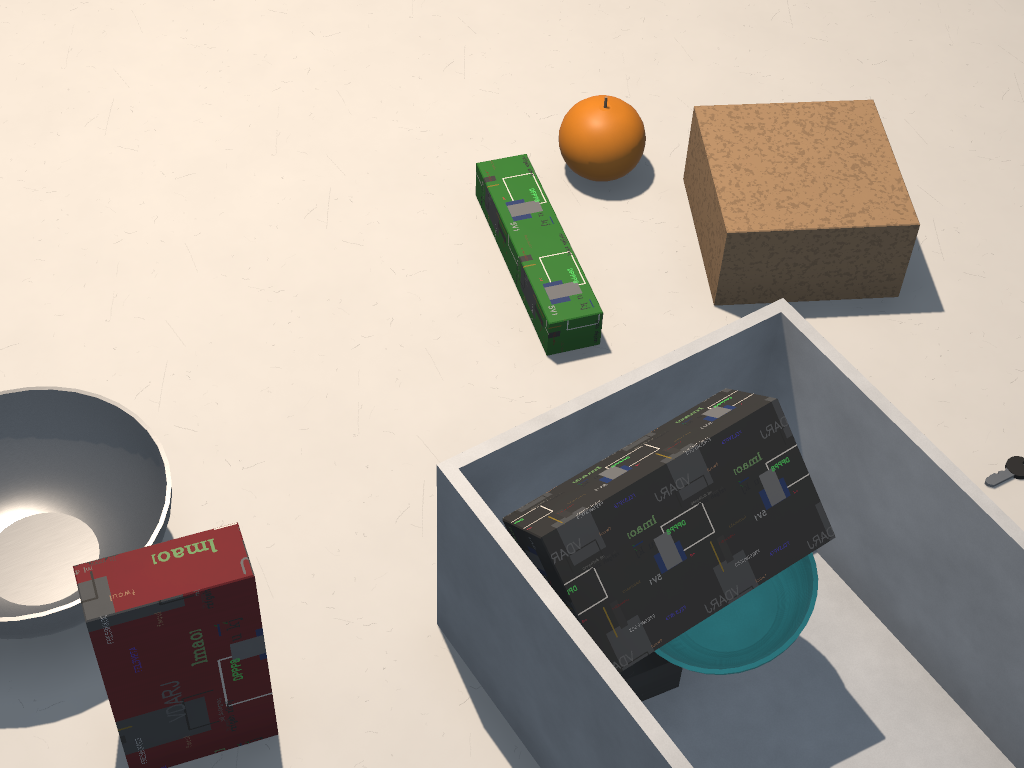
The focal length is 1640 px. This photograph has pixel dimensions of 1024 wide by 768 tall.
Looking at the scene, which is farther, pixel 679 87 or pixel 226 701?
pixel 679 87

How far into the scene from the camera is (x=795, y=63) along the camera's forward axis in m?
1.49

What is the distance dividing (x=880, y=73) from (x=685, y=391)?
0.57 m

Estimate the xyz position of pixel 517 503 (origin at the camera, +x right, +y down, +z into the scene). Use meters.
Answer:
(0.003, 0.074, 1.015)

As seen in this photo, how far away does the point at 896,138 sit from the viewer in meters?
1.42

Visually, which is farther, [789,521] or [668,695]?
[668,695]

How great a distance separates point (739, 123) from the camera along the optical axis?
1.30m

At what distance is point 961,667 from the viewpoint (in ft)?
3.37

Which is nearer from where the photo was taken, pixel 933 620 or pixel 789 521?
pixel 789 521

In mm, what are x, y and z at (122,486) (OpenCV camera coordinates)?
(-266, 70, 1120)

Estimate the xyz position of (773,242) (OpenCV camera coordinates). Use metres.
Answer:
(0.197, -0.107, 1.233)

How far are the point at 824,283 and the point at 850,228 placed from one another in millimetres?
59

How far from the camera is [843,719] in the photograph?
1040 mm

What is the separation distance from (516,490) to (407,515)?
0.510 ft

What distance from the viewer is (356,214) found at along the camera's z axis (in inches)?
52.57

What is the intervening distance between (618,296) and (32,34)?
60.3cm

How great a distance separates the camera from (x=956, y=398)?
122.5 cm

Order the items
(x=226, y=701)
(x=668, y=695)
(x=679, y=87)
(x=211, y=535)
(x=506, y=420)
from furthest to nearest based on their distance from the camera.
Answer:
(x=679, y=87) → (x=506, y=420) → (x=668, y=695) → (x=226, y=701) → (x=211, y=535)

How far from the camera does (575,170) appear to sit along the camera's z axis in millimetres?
1350

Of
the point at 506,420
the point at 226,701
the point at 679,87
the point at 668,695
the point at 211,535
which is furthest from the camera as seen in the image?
the point at 679,87

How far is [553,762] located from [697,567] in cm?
15.6

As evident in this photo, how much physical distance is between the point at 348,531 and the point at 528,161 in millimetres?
370

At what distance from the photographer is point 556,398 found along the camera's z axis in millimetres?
1212
